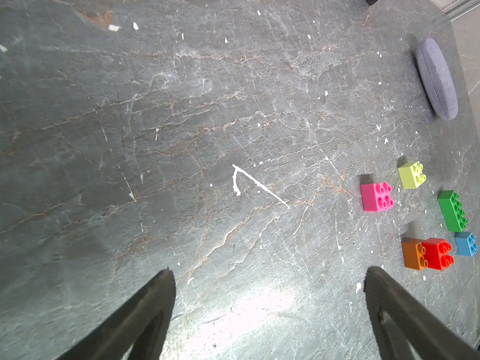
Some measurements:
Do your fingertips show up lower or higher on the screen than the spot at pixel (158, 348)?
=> The fingertips are higher in the image.
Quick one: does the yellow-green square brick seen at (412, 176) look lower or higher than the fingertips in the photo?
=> The yellow-green square brick seen at (412, 176) is higher in the photo.
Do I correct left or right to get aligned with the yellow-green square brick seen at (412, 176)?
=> Right.
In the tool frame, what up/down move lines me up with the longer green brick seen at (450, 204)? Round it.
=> In the tool frame, the vertical correction needed to align with the longer green brick seen at (450, 204) is 15 cm down.
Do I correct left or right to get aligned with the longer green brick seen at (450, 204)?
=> Right.
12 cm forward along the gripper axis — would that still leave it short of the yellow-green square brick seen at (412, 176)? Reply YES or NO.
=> YES.
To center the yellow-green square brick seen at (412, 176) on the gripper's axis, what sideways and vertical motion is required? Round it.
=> It's 21 cm right and 8 cm down in the gripper's frame.
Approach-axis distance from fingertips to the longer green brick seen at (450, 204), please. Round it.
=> 25 cm ahead.
